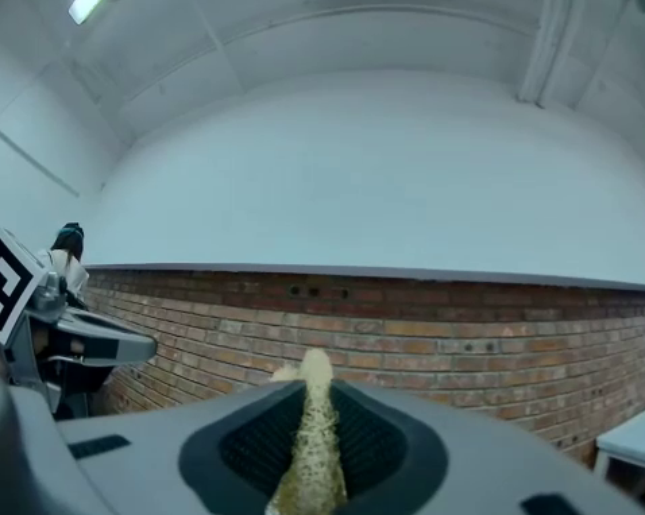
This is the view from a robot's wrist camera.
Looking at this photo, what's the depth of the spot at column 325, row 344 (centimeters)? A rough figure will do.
67 cm
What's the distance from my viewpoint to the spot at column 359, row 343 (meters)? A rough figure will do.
0.65 m
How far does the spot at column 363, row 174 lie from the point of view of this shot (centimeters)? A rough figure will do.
78 cm
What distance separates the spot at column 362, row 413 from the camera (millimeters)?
70 mm
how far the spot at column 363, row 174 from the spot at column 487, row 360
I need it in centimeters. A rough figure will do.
82 cm
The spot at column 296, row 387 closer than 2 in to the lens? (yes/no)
no
